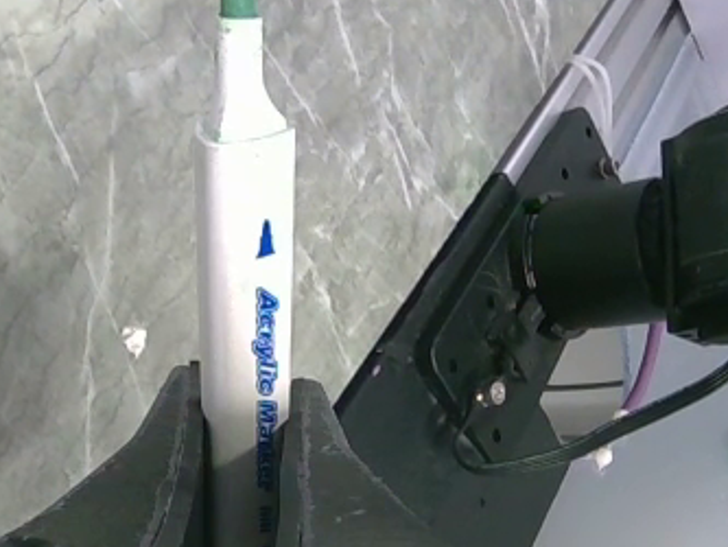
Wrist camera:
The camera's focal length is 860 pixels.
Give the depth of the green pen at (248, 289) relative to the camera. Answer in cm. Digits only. 10.8
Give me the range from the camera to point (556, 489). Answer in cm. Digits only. 40.2
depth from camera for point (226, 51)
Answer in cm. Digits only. 9.7
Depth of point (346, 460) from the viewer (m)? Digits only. 0.103
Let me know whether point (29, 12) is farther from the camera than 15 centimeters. Yes.
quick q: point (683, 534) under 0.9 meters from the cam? Yes.
